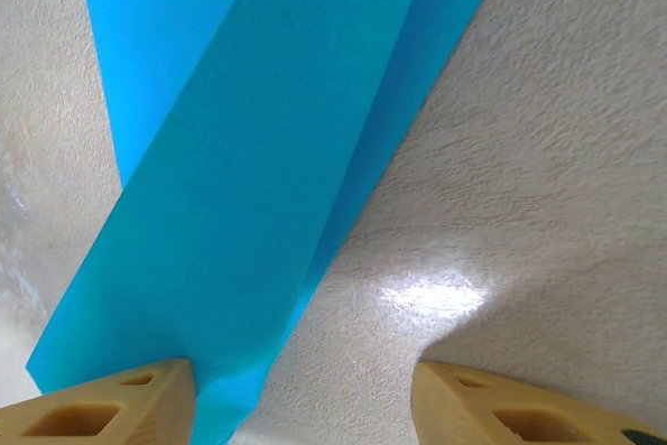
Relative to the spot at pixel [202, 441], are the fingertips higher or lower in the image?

higher

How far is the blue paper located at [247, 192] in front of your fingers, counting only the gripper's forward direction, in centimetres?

0.6 centimetres

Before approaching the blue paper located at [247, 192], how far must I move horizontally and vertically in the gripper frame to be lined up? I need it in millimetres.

11 millimetres to the left, then 40 millimetres up

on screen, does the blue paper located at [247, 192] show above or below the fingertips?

above

